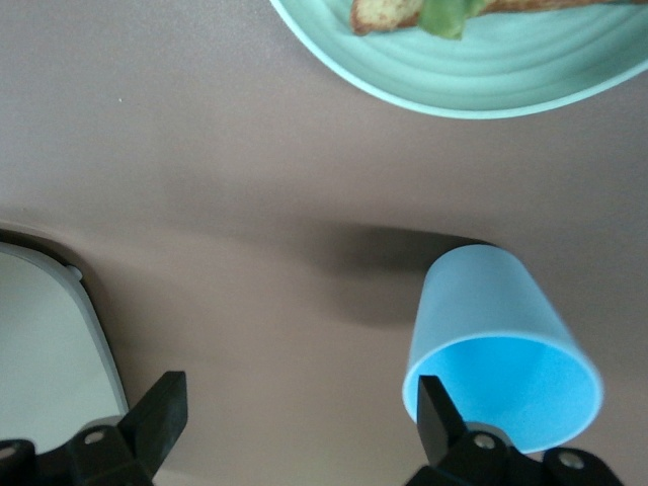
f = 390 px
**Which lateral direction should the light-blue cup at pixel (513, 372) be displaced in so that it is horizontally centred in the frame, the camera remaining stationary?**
Left.

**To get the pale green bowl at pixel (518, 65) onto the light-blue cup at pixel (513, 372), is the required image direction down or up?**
Down.

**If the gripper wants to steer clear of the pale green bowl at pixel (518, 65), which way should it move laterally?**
Left.

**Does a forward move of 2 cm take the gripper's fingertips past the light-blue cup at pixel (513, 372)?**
No.

